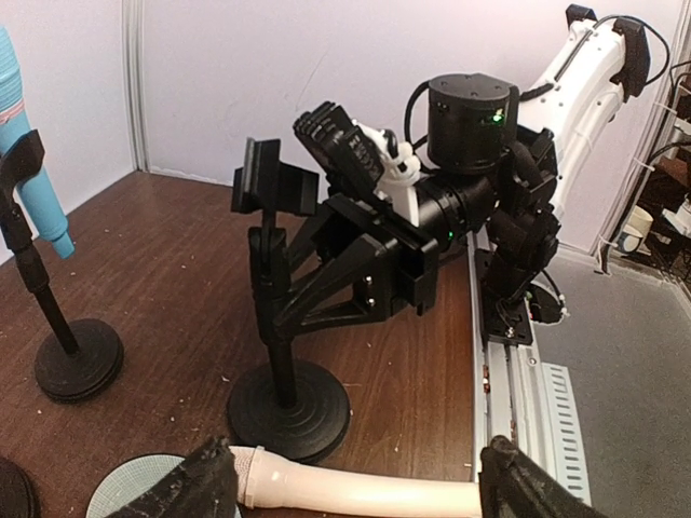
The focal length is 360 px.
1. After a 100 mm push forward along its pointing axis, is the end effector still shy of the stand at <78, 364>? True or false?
True.
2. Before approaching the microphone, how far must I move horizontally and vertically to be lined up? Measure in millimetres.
left 275, up 45
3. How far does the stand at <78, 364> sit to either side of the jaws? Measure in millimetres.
left 281
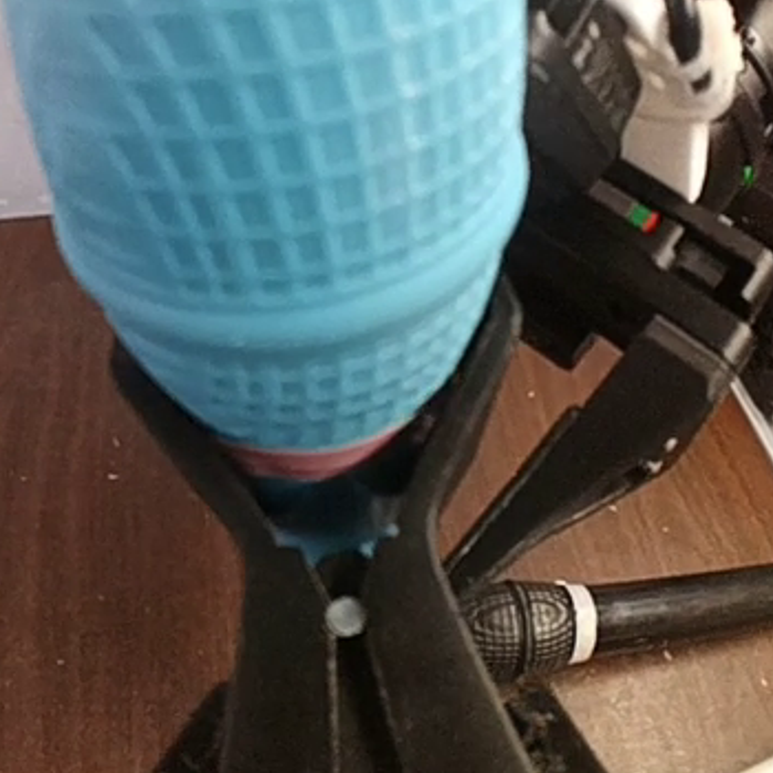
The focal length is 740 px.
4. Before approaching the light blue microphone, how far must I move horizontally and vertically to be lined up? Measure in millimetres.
left 9, up 88
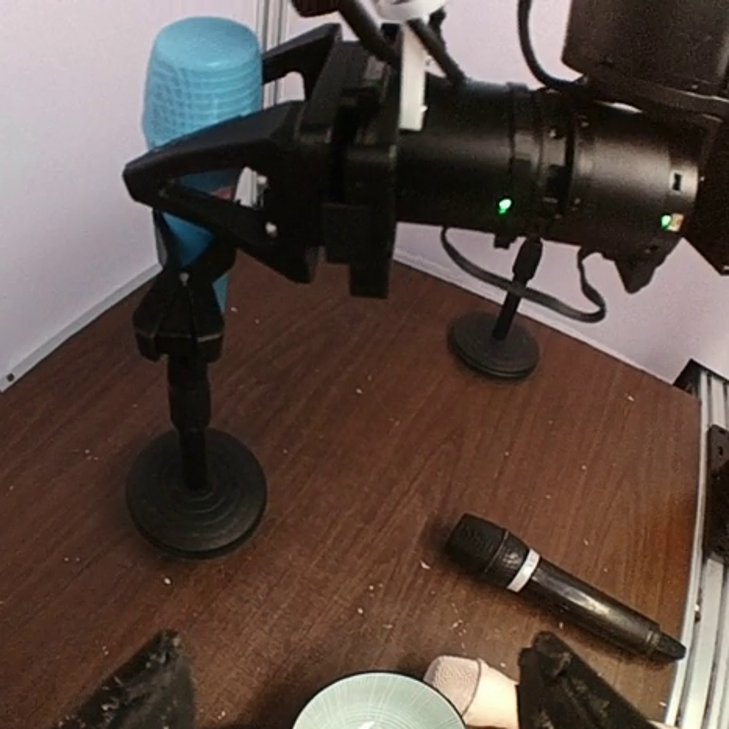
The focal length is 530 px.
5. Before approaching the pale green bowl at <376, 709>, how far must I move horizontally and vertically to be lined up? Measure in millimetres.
right 14, down 225
